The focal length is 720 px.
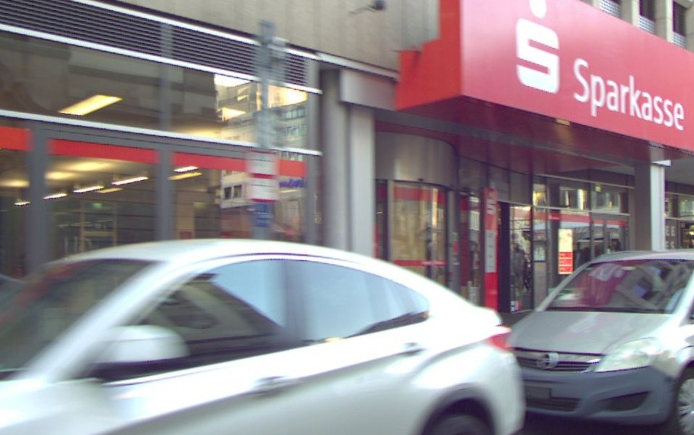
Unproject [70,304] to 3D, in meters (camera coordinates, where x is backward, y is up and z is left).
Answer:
(-2.83, -0.33, 1.10)

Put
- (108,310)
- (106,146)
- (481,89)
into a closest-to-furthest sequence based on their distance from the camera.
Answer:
1. (108,310)
2. (106,146)
3. (481,89)

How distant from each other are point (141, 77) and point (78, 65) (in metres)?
0.78

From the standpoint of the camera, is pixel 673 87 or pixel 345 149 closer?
pixel 345 149

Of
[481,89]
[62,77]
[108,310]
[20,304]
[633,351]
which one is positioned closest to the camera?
[108,310]

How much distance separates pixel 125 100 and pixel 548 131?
23.4ft

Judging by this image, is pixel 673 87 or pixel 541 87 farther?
pixel 673 87

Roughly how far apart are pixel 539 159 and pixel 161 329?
13338 mm

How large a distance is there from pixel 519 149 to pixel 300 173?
686 cm

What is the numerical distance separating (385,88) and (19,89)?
4.98 m

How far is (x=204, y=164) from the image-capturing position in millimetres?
8406

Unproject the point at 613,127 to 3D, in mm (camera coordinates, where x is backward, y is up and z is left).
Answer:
(-12496, 1476, -4554)

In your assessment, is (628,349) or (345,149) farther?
(345,149)

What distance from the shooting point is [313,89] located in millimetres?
9535

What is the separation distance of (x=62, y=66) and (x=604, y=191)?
1905 cm

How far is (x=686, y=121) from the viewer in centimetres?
1455

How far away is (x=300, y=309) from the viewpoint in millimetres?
3979

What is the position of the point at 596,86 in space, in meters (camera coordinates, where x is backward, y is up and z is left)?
(-12.13, 2.08, -4.13)

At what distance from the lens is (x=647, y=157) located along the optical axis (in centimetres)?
1665

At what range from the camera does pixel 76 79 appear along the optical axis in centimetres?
891

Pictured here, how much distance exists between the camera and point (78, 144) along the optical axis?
741 centimetres

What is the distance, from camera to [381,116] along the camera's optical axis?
1133 cm

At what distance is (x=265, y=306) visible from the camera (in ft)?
11.0
